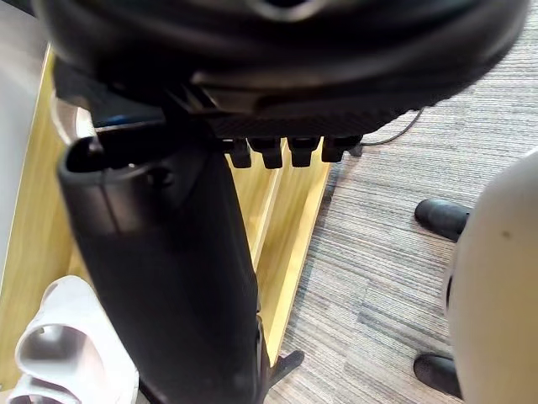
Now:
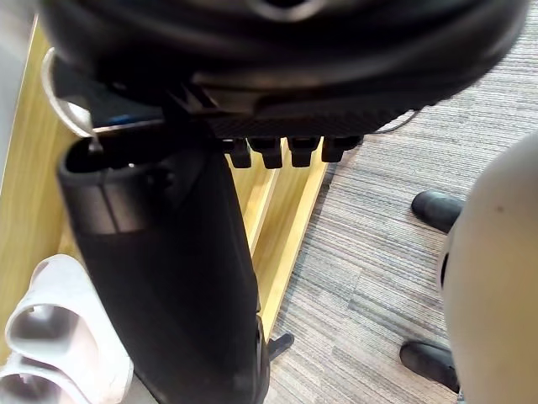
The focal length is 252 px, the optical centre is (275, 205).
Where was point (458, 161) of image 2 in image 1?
[458, 167]
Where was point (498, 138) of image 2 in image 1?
[496, 143]
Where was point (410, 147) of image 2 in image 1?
[409, 156]
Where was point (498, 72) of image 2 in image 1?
[491, 79]
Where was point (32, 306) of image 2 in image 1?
[42, 327]
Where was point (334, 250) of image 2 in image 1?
[340, 262]
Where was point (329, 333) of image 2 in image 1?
[340, 349]
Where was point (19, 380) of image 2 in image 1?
[29, 401]
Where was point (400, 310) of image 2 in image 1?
[411, 321]
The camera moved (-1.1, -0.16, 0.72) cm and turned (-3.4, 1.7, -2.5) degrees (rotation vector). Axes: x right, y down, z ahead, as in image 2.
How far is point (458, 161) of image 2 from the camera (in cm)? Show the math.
Same point in image 1: (458, 167)
Lens distortion: small
Without the rotation = (458, 167) rotated by (3.4, -1.7, 2.5) degrees = (450, 160)
Disparity in x = 450 − 458 = -8 px, too small to triangulate
Depth by eye ≈ 49.4 cm
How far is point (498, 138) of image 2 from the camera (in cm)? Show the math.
Same point in image 1: (496, 143)
Lens distortion: small
Without the rotation = (496, 143) rotated by (3.4, -1.7, 2.5) degrees = (489, 138)
Disparity in x = 489 − 498 = -9 px, too small to triangulate
Depth by eye ≈ 46.5 cm
